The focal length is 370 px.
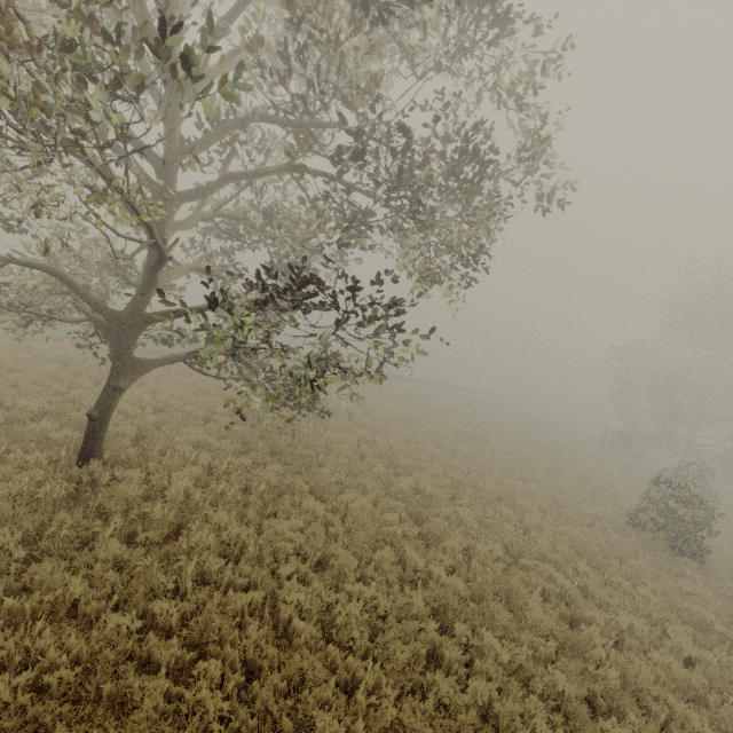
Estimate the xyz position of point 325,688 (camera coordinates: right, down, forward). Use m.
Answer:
(-0.56, 4.41, 5.01)

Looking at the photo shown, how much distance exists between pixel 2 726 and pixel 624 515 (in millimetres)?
20772

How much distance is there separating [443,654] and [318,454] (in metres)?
7.98

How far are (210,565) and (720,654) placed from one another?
453 inches

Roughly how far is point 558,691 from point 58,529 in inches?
349

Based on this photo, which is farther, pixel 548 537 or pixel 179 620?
pixel 548 537

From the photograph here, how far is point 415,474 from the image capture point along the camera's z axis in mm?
13352

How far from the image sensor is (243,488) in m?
9.52

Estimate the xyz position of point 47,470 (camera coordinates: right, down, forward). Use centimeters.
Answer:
(-681, 221, 782)

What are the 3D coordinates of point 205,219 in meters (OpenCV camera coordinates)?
(-4.05, -3.70, 9.22)

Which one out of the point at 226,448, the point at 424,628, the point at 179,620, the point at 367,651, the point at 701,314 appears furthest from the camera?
the point at 701,314

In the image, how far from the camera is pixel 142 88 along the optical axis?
13.0 feet

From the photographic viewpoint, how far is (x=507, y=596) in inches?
325

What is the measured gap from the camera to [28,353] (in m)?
14.0

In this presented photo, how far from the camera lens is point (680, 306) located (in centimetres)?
3375

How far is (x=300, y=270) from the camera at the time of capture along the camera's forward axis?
5105 mm

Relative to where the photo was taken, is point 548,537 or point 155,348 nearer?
point 548,537

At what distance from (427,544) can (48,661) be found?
8.01 m

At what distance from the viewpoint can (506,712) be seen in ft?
17.1

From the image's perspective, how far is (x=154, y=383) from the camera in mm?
15234

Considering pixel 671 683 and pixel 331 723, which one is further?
pixel 671 683

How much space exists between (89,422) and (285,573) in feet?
17.2

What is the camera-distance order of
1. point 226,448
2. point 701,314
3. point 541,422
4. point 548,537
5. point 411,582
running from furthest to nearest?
point 541,422 → point 701,314 → point 548,537 → point 226,448 → point 411,582
